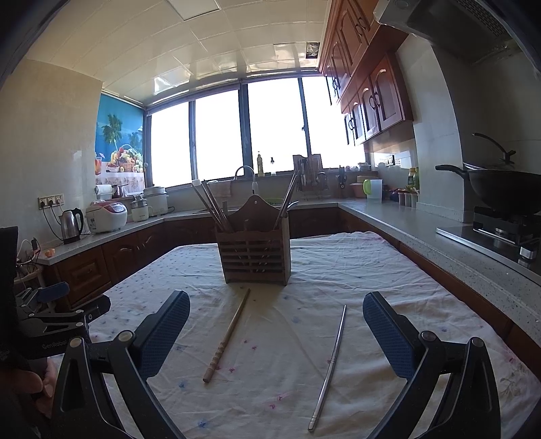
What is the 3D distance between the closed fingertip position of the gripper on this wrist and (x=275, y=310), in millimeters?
225

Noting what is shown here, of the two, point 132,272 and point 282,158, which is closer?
point 132,272

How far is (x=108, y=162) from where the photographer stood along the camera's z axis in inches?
61.02

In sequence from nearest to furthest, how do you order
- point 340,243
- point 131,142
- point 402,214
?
point 340,243 < point 402,214 < point 131,142

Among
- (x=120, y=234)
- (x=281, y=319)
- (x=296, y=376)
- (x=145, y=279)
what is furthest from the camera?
(x=120, y=234)

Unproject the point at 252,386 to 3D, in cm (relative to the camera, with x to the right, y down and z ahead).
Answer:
(-2.4, 16.7, 17.9)

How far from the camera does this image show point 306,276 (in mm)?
453

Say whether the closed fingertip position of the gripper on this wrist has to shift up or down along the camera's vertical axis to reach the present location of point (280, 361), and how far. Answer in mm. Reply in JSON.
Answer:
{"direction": "down", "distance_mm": 120}

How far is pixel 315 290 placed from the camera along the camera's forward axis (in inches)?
15.27

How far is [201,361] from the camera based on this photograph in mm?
217

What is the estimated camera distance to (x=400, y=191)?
106.0 centimetres

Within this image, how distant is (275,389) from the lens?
17.3 cm

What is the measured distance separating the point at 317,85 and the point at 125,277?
261.3 centimetres

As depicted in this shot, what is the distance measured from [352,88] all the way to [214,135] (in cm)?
159.0

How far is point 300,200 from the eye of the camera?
1829 millimetres

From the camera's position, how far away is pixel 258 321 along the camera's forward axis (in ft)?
0.994

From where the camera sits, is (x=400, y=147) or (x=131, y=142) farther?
(x=131, y=142)

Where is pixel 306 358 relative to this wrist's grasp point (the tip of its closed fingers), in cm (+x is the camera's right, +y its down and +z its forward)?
(3.7, 11.7, 8.8)

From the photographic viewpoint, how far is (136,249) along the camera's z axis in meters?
1.253

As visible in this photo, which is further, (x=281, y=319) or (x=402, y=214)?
(x=402, y=214)

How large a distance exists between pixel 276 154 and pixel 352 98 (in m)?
1.012

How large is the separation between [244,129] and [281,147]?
1.539 feet

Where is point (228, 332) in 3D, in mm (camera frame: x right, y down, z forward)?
(-69, 148, 278)

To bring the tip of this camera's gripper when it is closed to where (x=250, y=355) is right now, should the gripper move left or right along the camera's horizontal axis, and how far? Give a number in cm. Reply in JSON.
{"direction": "left", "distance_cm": 3.3}

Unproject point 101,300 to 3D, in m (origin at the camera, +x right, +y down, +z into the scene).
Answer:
(-0.174, 0.069, 0.146)

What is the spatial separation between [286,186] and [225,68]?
151.6 centimetres

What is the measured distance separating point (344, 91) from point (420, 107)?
0.846 metres
